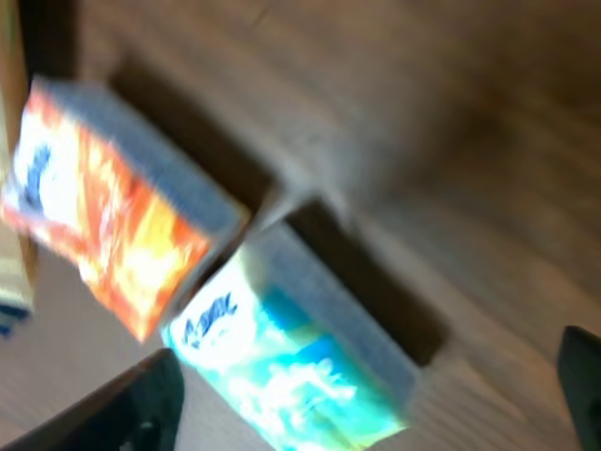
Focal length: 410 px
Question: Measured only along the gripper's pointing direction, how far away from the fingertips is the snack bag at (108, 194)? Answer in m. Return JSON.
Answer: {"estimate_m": 0.042}

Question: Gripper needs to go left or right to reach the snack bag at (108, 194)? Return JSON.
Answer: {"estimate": "left"}

